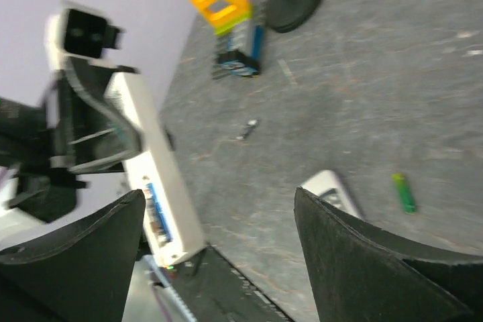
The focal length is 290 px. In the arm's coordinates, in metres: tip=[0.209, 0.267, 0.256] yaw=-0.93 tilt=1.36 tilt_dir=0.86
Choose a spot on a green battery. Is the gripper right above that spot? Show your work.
Green battery: at (401, 182)
Spot straight below the gripper: (384, 236)
Gap right in the picture ≈ 0.030 m
Gap up in the picture ≈ 0.051 m
Picture right, in the arm's axes = (cos(yaw), sin(yaw)) = (cos(-0.93), sin(-0.93)) = (0.598, -0.802)
Picture up, in the arm's axes = (-sin(yaw), cos(yaw)) = (0.802, 0.598)
Move = gap right · picture right + gap up · picture up = 0.030 · (0.598, -0.802) + 0.051 · (0.802, 0.598) = (0.059, 0.006) m
Goal = tip + move = (0.209, 0.267) + (0.059, 0.006) = (0.268, 0.273) m
Distance to move = √(0.059² + 0.006²) = 0.059 m
Lined up (within 0.02 m)? 0.059 ≥ 0.02, so no
